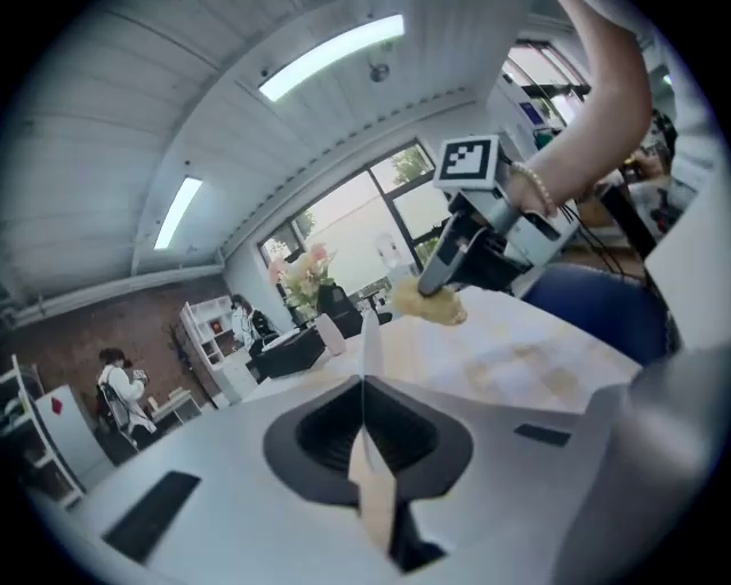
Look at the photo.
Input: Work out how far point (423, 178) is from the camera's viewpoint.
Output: The camera is 221.4 cm from point (423, 178).
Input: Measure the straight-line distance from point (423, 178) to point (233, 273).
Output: 384.7 cm or so.
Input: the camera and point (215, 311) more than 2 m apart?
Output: Yes
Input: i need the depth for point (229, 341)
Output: Depth: 256.9 cm.
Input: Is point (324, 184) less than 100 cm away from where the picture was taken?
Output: No
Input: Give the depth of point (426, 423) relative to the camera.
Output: Roughly 5.5 cm from the viewpoint.
